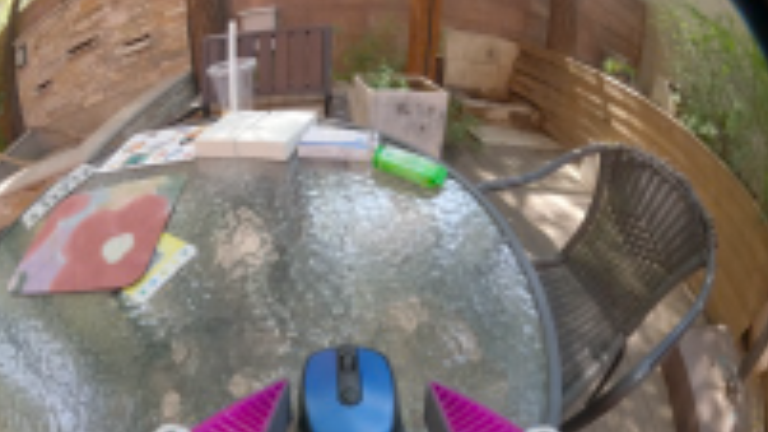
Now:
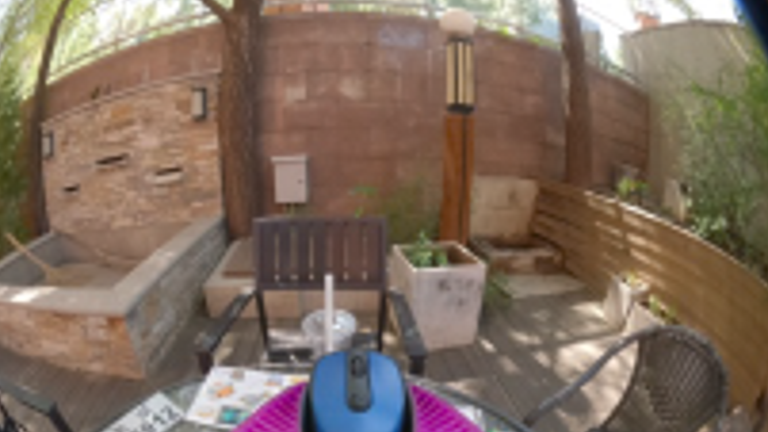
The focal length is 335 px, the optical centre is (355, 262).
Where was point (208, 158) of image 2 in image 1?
[175, 21]
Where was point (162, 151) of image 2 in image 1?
[130, 23]
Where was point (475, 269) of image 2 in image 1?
[437, 96]
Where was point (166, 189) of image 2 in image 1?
[134, 57]
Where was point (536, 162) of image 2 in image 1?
[518, 27]
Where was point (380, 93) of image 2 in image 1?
out of view
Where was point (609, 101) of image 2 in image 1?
out of view
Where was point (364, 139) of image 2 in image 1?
out of view
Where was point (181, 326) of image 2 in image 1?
hidden
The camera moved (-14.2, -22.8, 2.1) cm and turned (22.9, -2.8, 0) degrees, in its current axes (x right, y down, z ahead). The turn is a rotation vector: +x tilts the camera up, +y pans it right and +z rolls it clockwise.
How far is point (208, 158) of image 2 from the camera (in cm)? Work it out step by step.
Match in image 1: (175, 21)
Lens distortion: too large to triangulate
Depth ≈ 281.8 cm
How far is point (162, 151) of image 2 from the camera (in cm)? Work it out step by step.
Match in image 1: (130, 23)
Lens distortion: too large to triangulate
Depth ≈ 271.6 cm
